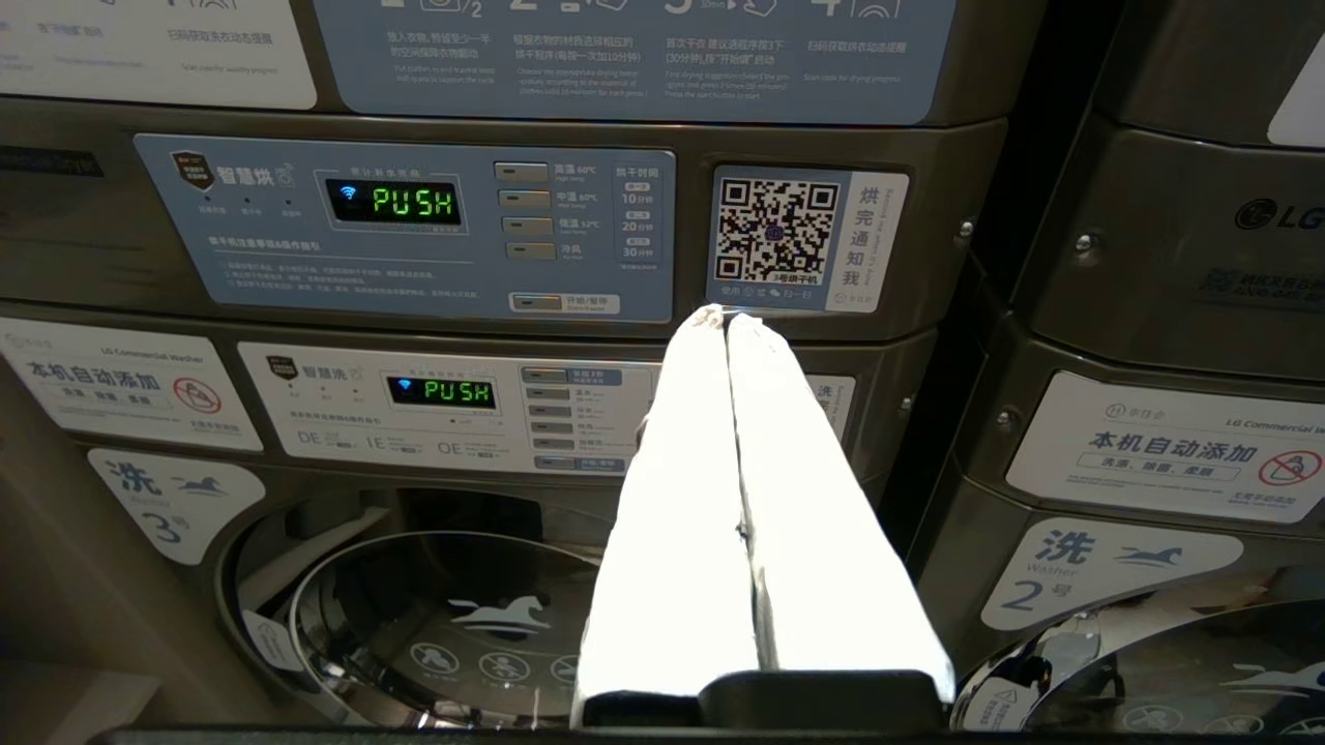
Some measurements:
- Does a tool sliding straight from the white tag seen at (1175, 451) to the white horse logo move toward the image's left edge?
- Yes.
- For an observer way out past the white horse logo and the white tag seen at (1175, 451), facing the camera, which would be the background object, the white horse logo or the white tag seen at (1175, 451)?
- The white tag.
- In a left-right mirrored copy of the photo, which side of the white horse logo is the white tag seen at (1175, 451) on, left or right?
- Left.
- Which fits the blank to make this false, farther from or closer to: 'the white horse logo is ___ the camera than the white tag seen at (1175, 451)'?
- Closer to.
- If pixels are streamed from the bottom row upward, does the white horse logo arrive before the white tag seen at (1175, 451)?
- Yes.
